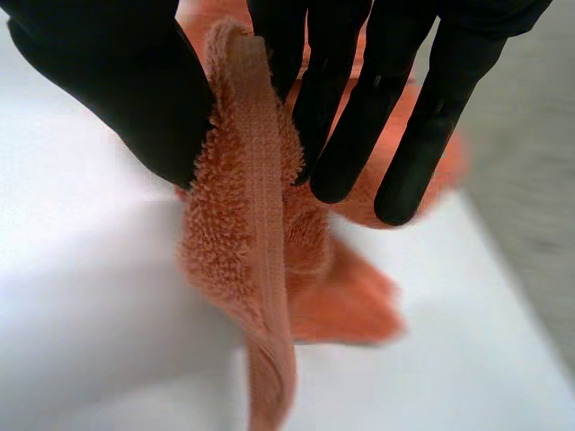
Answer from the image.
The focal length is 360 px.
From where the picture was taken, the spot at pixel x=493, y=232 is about 63 cm away.
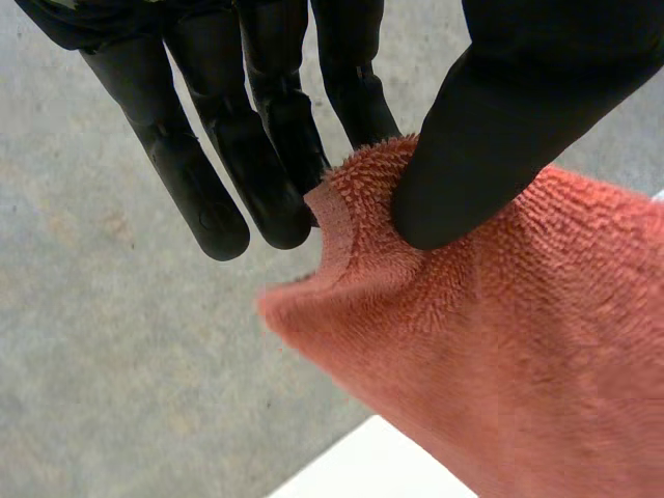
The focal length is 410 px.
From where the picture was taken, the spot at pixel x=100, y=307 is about 51 cm away.
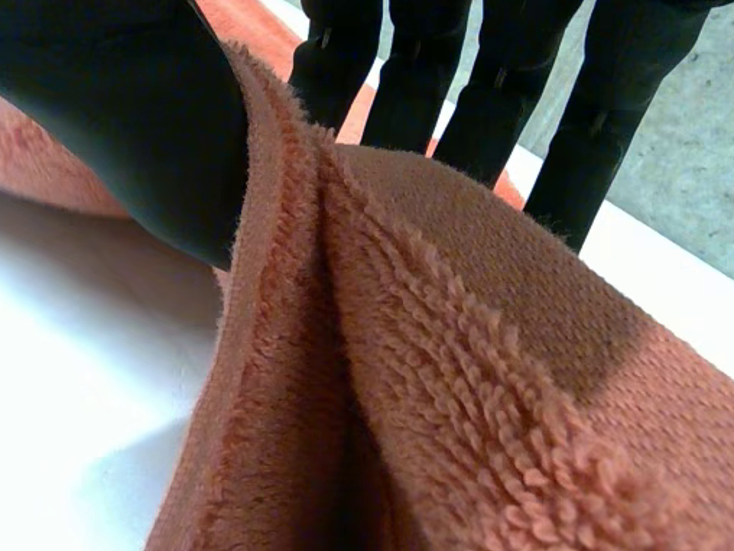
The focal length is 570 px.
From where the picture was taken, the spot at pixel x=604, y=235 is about 54 cm away.
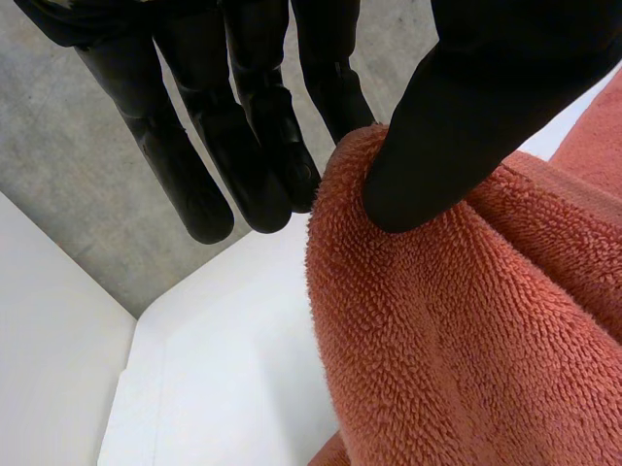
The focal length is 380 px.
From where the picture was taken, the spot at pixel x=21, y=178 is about 55 cm away.
